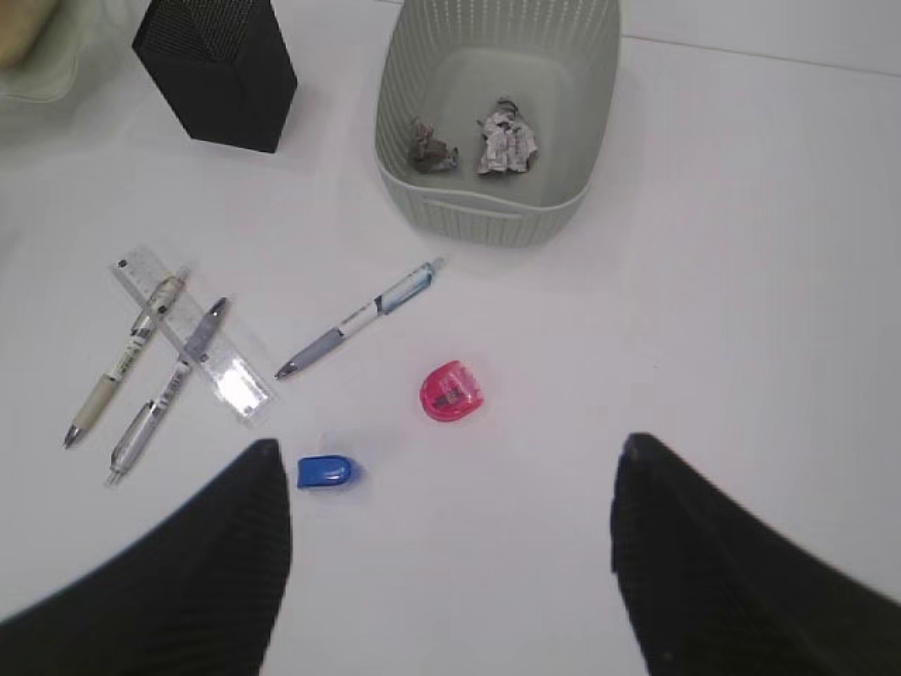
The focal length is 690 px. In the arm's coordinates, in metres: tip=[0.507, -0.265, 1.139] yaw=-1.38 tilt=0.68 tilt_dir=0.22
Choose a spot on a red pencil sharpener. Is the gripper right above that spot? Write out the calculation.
Red pencil sharpener: at (454, 393)
Where the gripper would land: (448, 479)
Gap right in the picture ≈ 0.005 m
Gap up in the picture ≈ 0.058 m
Picture right, in the arm's axes = (cos(yaw), sin(yaw)) = (cos(-1.38), sin(-1.38)) = (0.190, -0.982)
Picture up, in the arm's axes = (-sin(yaw), cos(yaw)) = (0.982, 0.190)
Move = gap right × picture right + gap up × picture up = 0.005 × (0.190, -0.982) + 0.058 × (0.982, 0.190) = (0.058, 0.006) m
Goal = tip + move = (0.507, -0.265) + (0.058, 0.006) = (0.565, -0.259) m
Length of the move = √(0.058² + 0.006²) = 0.058 m
Lined up (within 0.02 m)? 0.058 ≥ 0.02, so no
